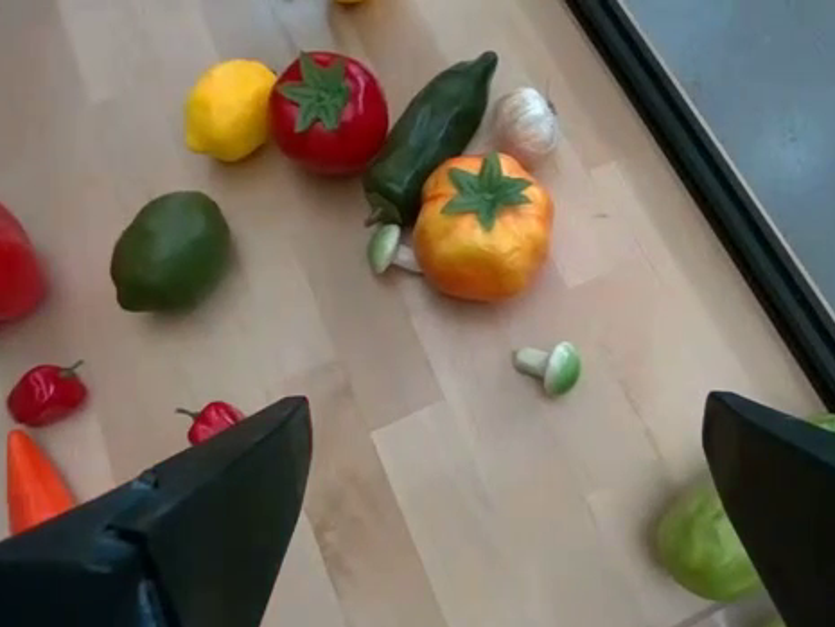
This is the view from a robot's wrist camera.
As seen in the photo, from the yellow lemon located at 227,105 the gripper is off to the right.
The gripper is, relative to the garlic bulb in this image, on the left.
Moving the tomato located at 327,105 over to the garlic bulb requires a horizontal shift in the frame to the right.
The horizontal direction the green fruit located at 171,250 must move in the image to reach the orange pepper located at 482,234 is right.
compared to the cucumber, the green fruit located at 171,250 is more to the left in this shot.
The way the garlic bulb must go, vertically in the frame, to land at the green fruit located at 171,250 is down.
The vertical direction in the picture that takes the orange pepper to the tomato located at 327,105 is up.
